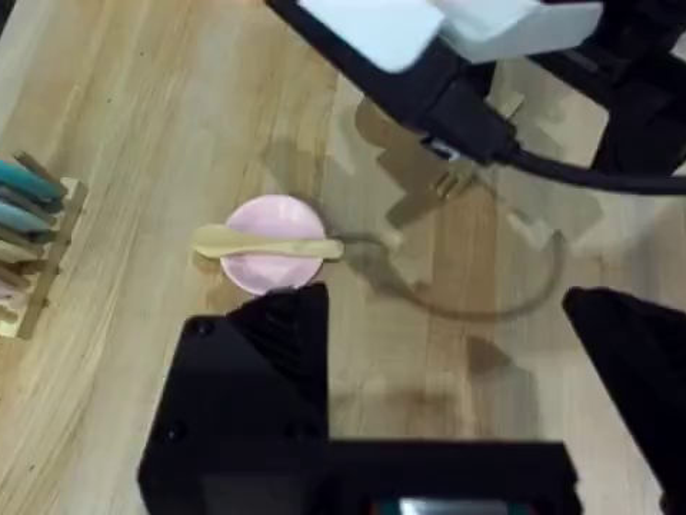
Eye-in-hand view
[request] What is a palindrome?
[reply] A palindrome is a word or phrase that reads the same forwards and backwards.
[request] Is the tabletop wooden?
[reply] Yes, the tabletop has a visible wood grain.
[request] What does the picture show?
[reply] A robot's wrist camera looks down at a wooden table with a utensil lying across a small dish, a rack of colored discs at the left, and black robot parts in view.
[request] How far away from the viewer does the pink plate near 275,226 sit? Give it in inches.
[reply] 15.4
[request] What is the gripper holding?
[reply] Nothing that can be seen
